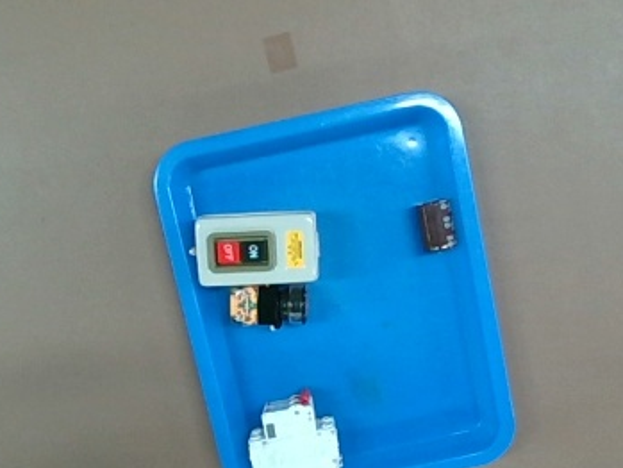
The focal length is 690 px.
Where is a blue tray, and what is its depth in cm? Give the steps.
Pixel: (397, 352)
Endpoints: (190, 334), (485, 270)
Size in pixels = √((485 − 190)² + (334 − 270)²) = 302 px
Actual size ≈ 26.0 cm
Distance from the camera = focal length × actual size ÷ size in pixels = 690 × 26.0 ÷ 302 = 59.4 cm
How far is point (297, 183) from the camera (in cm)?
60.9
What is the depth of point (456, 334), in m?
0.631
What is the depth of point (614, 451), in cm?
65.4
